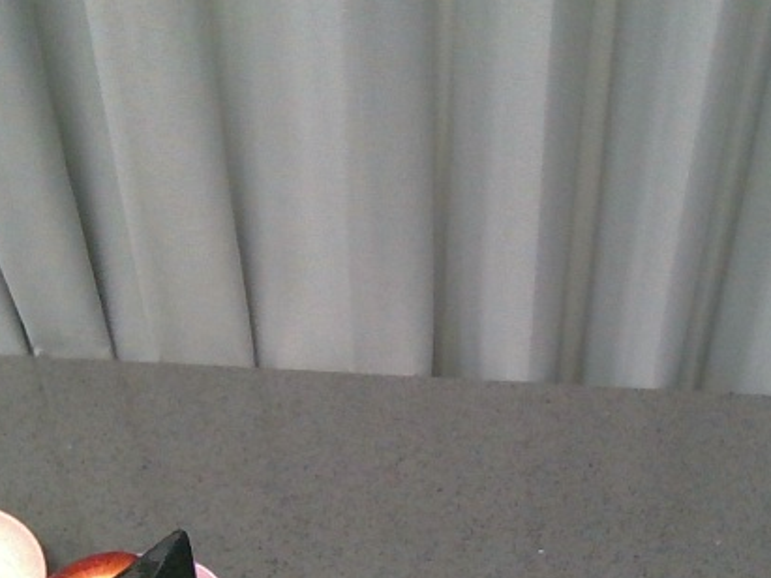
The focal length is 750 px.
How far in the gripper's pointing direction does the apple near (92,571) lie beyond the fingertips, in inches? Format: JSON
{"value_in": 8.5}
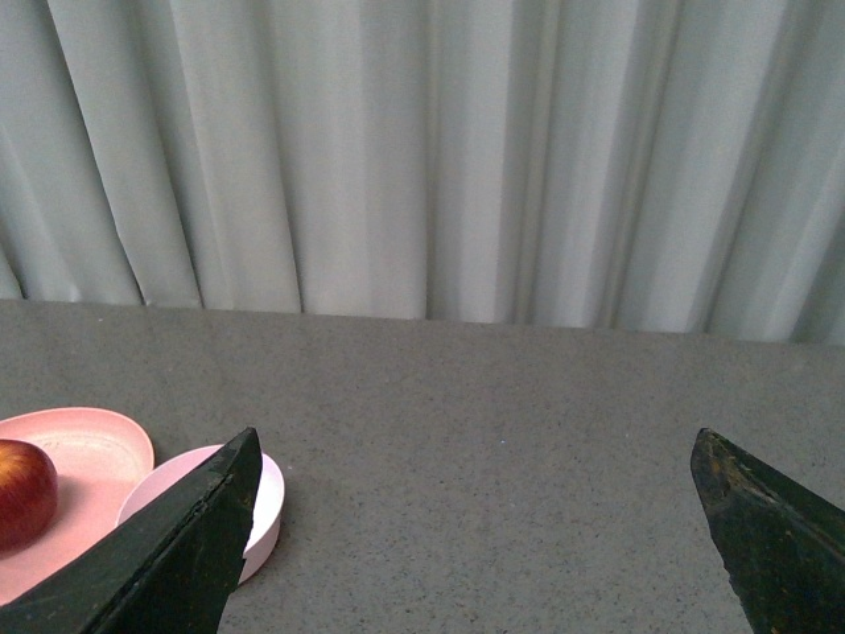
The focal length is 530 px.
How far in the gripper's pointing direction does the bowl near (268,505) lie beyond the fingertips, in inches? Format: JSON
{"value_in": 8.5}
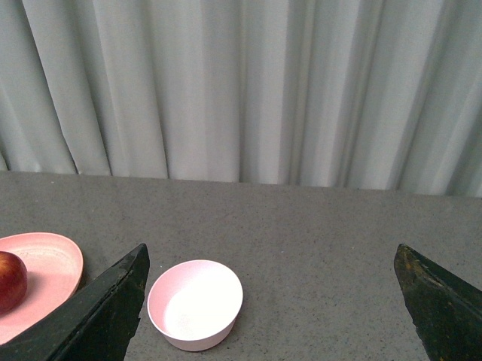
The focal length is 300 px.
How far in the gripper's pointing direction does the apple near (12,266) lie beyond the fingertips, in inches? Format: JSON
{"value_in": 8.4}
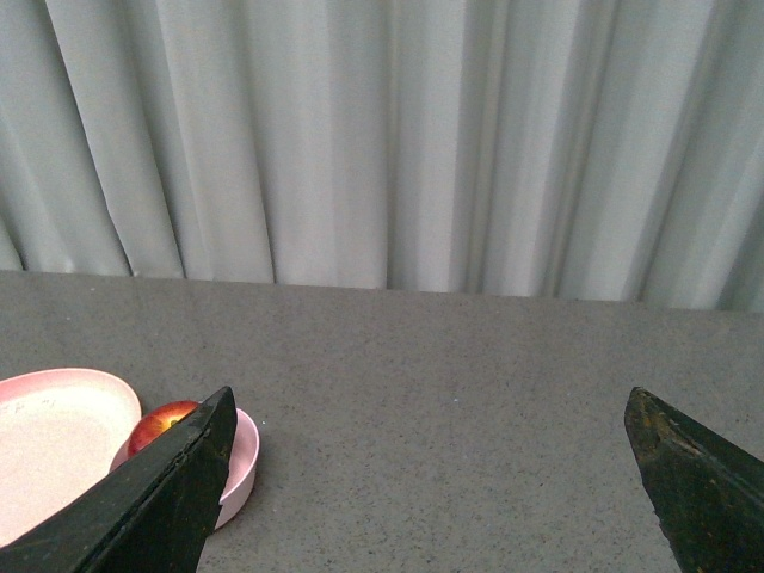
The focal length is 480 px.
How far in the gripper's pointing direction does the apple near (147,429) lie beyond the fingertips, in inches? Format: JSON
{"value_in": 7.9}
